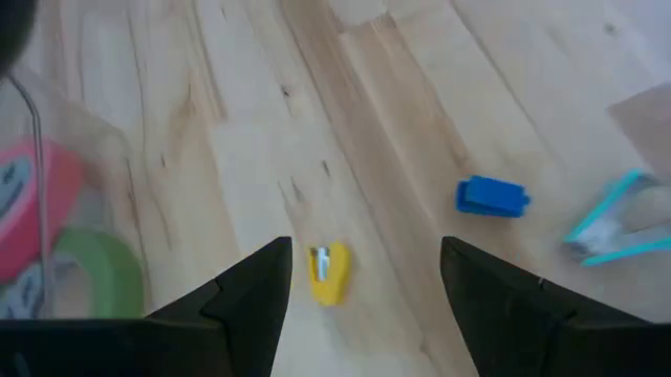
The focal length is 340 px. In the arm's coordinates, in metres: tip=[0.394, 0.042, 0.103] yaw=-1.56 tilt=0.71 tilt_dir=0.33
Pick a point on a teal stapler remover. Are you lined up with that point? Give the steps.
Teal stapler remover: pixel (613, 222)
Spot straight below the gripper: (402, 275)
Gap right in the picture ~ 0.116 m
Gap up in the picture ~ 0.024 m
Picture right, in the arm's axes = (cos(yaw), sin(yaw)) = (cos(-1.56), sin(-1.56)) = (0.011, -1.000)
Picture up, in the arm's axes = (-sin(yaw), cos(yaw)) = (1.000, 0.011)
Move = gap right * picture right + gap up * picture up = 0.116 * (0.011, -1.000) + 0.024 * (1.000, 0.011) = (0.025, -0.116) m
Target = tip + move = (0.394, 0.042) + (0.025, -0.116) = (0.419, -0.074) m
Distance to move = sqrt(0.025**2 + (-0.116)**2) = 0.119 m
Lined up (within 0.02 m)? 0.119 >= 0.02, so no
